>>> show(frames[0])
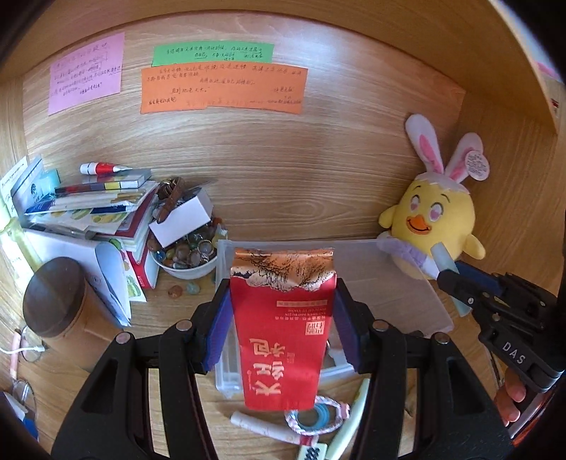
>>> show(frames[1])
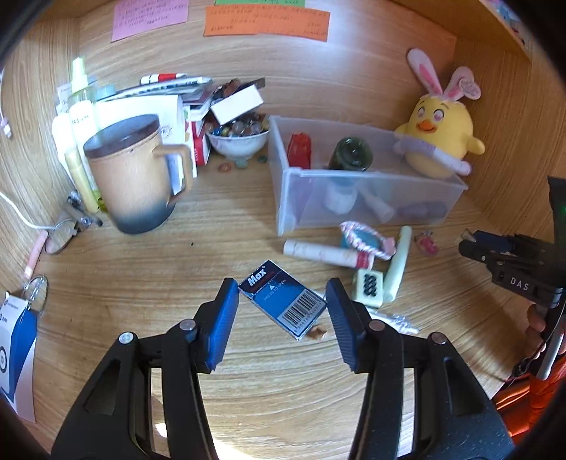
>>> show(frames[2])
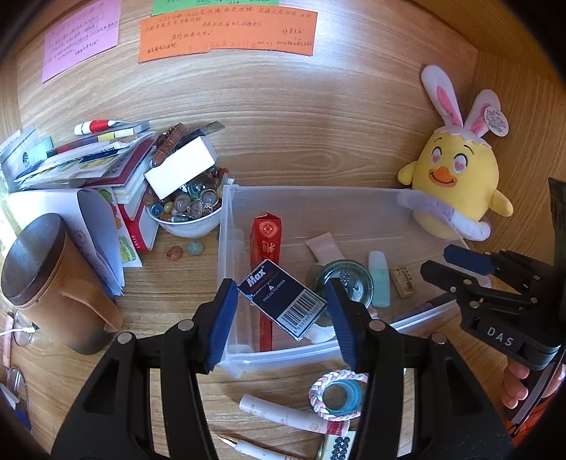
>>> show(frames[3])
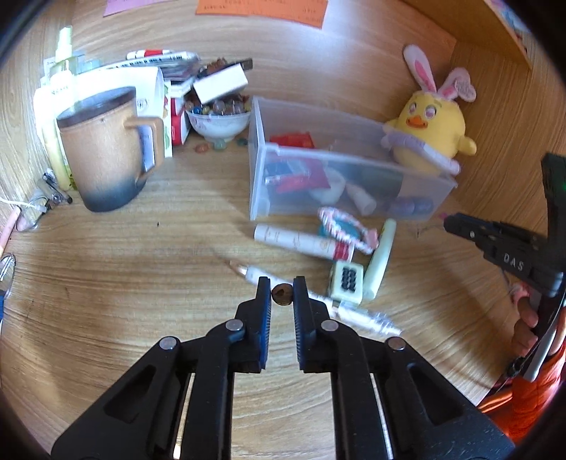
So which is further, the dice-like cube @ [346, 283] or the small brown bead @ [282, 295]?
The dice-like cube.
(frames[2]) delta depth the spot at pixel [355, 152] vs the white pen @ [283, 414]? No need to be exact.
by 193 millimeters
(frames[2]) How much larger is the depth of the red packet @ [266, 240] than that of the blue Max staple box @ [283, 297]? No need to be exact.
Roughly 71 millimeters farther from the camera.
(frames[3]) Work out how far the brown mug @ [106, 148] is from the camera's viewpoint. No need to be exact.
About 133 millimeters from the camera.
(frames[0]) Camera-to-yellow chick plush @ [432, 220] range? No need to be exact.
Close to 269 millimeters.
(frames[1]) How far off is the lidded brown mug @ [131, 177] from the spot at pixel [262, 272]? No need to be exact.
roughly 153 millimeters
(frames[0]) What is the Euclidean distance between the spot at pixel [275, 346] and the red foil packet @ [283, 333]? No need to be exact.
Estimated: 11 millimeters.
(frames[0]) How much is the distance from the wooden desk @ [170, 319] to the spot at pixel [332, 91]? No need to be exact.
About 361 millimeters, straight-line.
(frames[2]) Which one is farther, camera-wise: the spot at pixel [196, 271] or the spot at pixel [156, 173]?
It's the spot at pixel [196, 271].
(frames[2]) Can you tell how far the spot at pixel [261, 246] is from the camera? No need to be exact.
184 millimeters from the camera.
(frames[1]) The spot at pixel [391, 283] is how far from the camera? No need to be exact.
It's about 177 millimeters away.
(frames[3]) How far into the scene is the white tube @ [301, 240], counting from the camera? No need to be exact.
Estimated at 173 millimeters.
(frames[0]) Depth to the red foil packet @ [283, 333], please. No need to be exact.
I'd estimate 105 millimeters.
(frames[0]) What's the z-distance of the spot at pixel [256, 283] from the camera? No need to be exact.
That's 102 millimeters.
